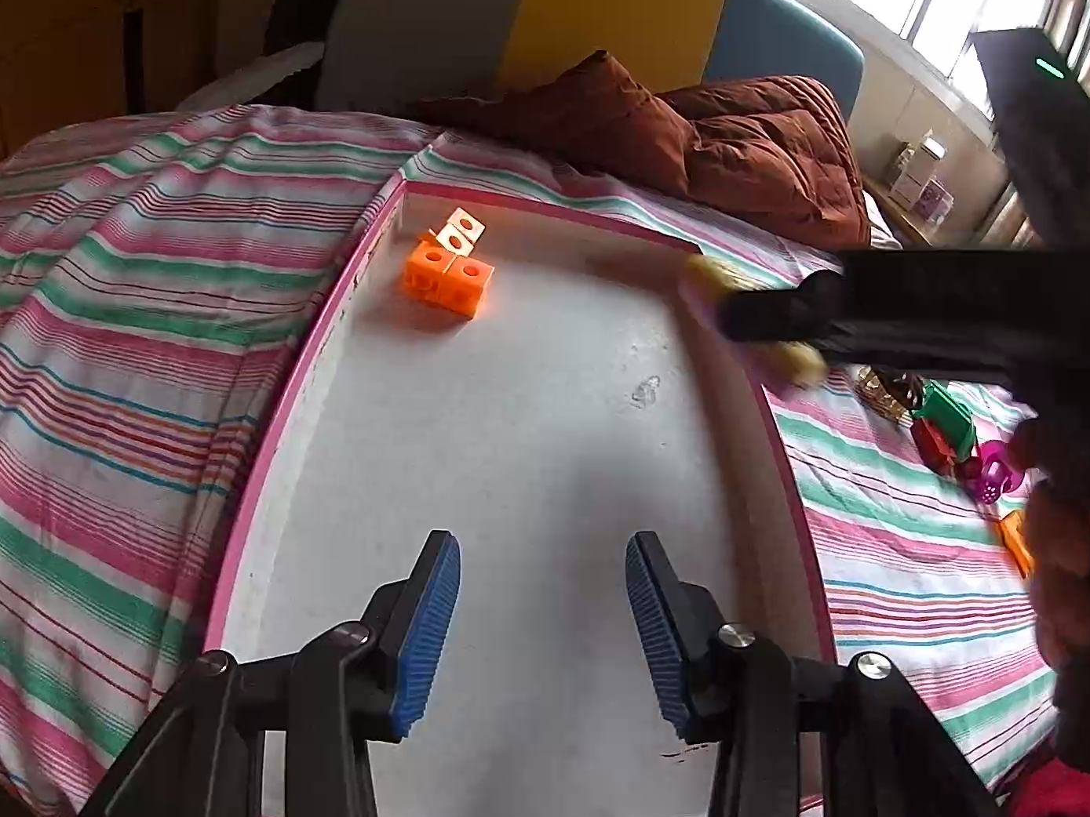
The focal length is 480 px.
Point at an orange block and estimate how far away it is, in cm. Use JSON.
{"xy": [467, 277], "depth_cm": 21.5}
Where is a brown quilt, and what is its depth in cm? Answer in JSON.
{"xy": [763, 150], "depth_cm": 41.3}
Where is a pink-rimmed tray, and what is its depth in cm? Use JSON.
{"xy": [572, 419], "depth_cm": 20.4}
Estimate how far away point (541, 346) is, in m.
0.23
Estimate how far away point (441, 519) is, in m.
0.16
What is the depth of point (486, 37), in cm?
70.5
